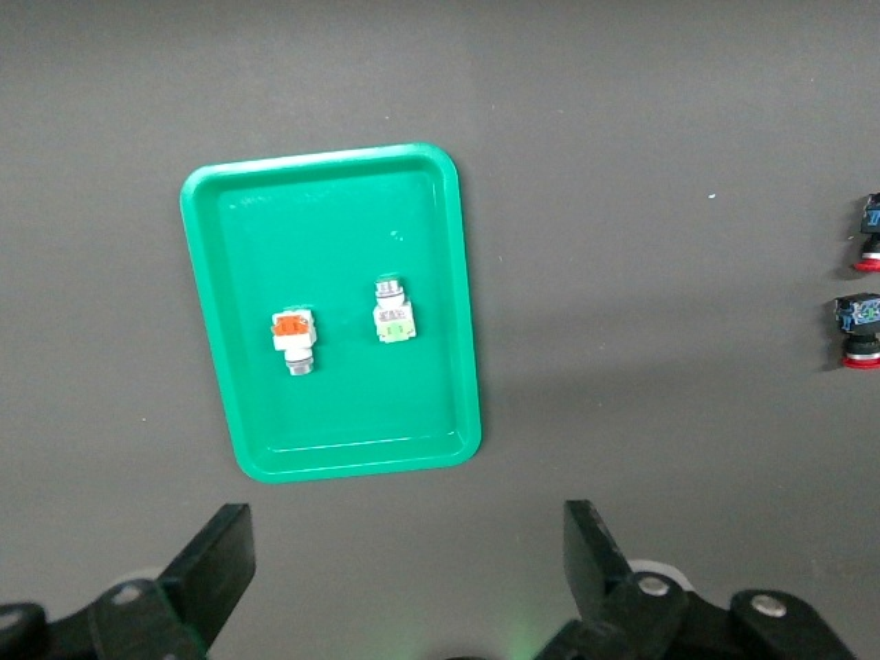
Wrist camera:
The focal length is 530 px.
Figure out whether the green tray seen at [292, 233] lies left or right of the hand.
I'm going with left.
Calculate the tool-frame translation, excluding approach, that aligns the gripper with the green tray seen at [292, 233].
Go 14.3 cm to the left and 13.2 cm up.
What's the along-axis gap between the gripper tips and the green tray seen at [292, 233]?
I'd say 38.3 cm.
